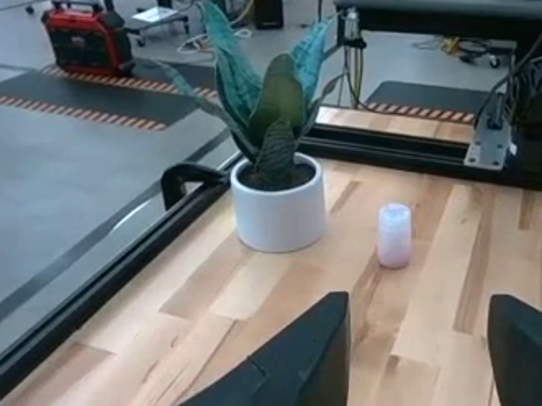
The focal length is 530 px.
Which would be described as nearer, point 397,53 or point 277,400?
point 277,400

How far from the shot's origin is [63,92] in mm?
3485

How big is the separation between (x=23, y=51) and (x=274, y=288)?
4.119 m

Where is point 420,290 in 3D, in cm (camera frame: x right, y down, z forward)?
(14.4, 8.4, 49.3)

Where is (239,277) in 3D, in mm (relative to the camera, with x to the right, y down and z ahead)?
(-28, 75, 543)

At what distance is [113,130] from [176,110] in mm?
366

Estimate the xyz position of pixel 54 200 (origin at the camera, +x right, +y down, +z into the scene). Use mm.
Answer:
(-875, -6, 2405)

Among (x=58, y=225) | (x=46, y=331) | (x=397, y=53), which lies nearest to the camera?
(x=46, y=331)

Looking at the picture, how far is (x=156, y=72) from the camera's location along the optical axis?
3.716m

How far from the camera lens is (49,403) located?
0.435m

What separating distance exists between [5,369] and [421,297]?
1.146ft

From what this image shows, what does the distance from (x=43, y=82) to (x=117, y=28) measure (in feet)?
1.915

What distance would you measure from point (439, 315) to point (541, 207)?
235 millimetres

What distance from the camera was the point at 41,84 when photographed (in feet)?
11.966

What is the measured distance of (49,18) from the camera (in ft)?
11.846

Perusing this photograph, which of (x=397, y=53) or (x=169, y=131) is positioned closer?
(x=169, y=131)

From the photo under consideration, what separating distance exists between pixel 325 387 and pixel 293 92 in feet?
1.364

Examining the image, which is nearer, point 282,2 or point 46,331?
point 46,331

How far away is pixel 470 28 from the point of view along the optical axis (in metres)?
0.916

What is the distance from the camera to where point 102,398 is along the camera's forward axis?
0.433 metres

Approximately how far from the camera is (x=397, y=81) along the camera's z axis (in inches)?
123.90

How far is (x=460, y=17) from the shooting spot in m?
0.914

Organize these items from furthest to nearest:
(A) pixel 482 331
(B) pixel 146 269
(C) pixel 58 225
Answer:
(C) pixel 58 225
(B) pixel 146 269
(A) pixel 482 331
